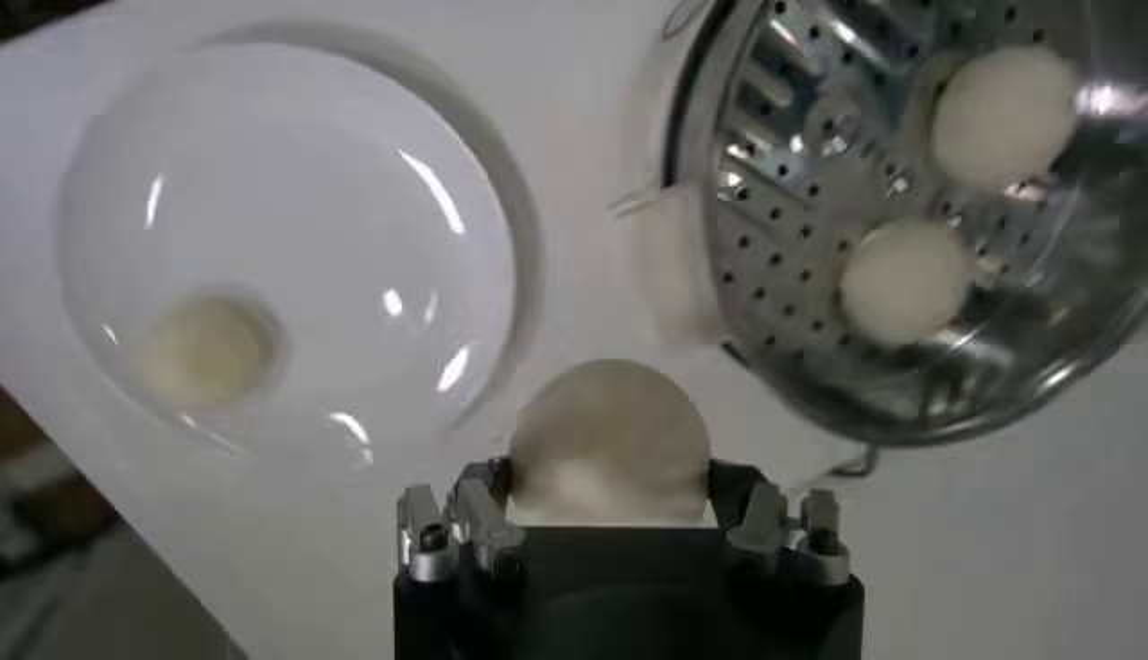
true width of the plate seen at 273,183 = 32 cm
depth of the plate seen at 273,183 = 43 cm
